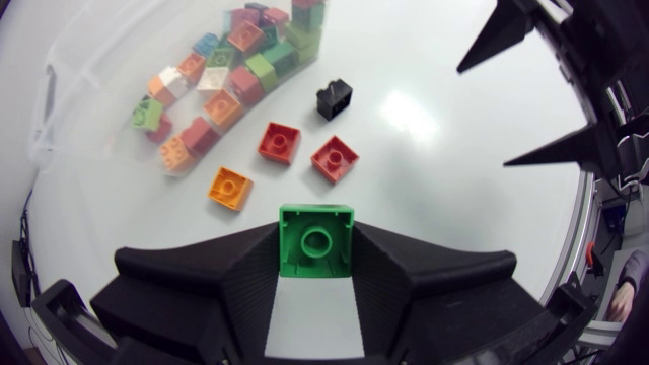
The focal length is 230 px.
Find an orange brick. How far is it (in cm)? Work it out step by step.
Location: (230, 188)
Opposite edges: (222, 205), (237, 173)
Span in pixels = √((237 − 222)² + (205 − 173)²) = 35 px
Physical span ≈ 3.3 cm
Depth = focal length × physical span / span in pixels = 230 × 3.3 / 35 = 21.7 cm
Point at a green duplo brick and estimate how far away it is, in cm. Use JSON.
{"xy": [316, 241], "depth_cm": 9.2}
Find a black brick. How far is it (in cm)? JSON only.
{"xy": [334, 97], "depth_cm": 21.0}
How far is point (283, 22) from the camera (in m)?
0.166
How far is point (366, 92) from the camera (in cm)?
24.7
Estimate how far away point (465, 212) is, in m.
0.207
